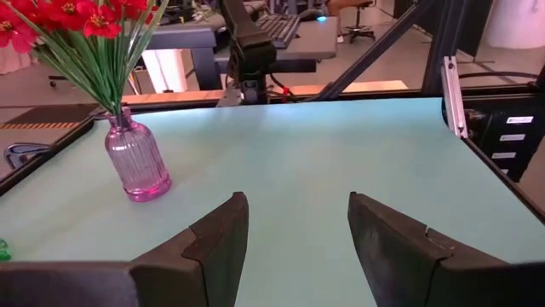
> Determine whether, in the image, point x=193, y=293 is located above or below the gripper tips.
In the image, point x=193, y=293 is below the gripper tips.
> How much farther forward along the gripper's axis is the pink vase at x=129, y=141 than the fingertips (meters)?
0.247 meters in the pointing direction.
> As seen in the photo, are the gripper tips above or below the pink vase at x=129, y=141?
The gripper tips appear below the pink vase at x=129, y=141 in the photo.
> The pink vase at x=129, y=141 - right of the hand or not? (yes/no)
no
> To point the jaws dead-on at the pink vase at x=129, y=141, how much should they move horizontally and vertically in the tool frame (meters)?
The gripper should go 0.201 meters left and 0.050 meters down.
